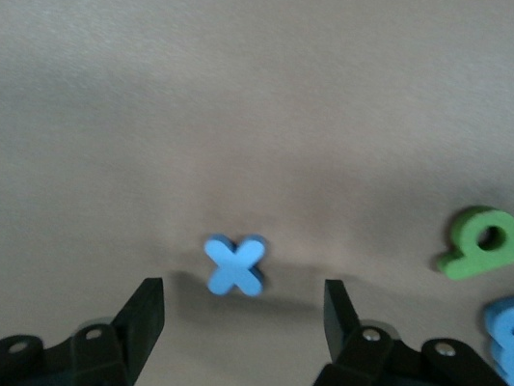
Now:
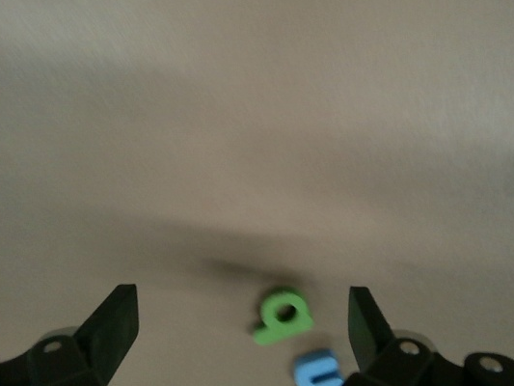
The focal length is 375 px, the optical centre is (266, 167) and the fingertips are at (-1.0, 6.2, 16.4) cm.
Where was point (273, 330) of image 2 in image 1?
[473, 260]
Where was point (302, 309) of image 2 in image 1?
[513, 232]
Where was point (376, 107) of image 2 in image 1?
out of view
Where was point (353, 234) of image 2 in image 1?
out of view
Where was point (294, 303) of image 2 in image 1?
[503, 224]
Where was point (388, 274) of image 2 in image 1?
out of view
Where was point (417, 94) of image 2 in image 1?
out of view
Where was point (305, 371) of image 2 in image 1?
[507, 318]
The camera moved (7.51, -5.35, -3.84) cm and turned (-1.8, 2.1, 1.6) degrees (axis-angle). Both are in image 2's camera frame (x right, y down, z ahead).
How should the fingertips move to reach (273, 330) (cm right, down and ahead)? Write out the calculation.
Match in image 1: (473, 260)
Lens distortion: small
With the camera's turn undone = (473, 260) rotated by (1.8, -2.1, -1.6) degrees = (456, 240)
Shift in x = 456 - 273 = 183 px
Pixels from centre = 456 - 266 = 190 px
Depth = (focal length * move right - pixels from centre * move ahead) / shift = (375 * 7.51 - 190 * (-3.84)) / 183 = (2816.25 - (-729.6)) / 183 = 3545.85 / 183 = 19.4 cm
Right of the camera = (x - centre x) * depth / focal length = (273 - 266) * 19.4 / 375 = 0.4 cm
Down from the camera = (y - centre y) * depth / focal length = (330 - 167) * 19.4 / 375 = 8.4 cm
From the fingertips = (right, down, depth) - fingertips = (0.4, 8.4, 19.4) - (-1.0, 6.2, 16.4) = (1.4, 2.2, 3.0) cm
Would closing now pinch that exact spot? no
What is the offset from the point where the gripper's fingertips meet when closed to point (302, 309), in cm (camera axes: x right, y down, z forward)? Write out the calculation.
Match in image 1: (513, 232)
Lens distortion: small
With the camera's turn undone = (513, 232) rotated by (1.8, -2.1, -1.6) degrees = (494, 212)
Shift in x = 494 - 302 = 192 px
Pixels from centre = 494 - 266 = 228 px
Depth = (focal length * move right - pixels from centre * move ahead) / shift = (375 * 7.51 - 228 * (-3.84)) / 192 = (2816.25 - (-875.52)) / 192 = 3691.77 / 192 = 19.2 cm
Right of the camera = (x - centre x) * depth / focal length = (302 - 266) * 19.2 / 375 = 1.8 cm
Down from the camera = (y - centre y) * depth / focal length = (309 - 167) * 19.2 / 375 = 7.3 cm
From the fingertips = (right, down, depth) - fingertips = (1.8, 7.3, 19.2) - (-1.0, 6.2, 16.4) = (2.8, 1.1, 2.8) cm
Would closing now pinch that exact spot? no
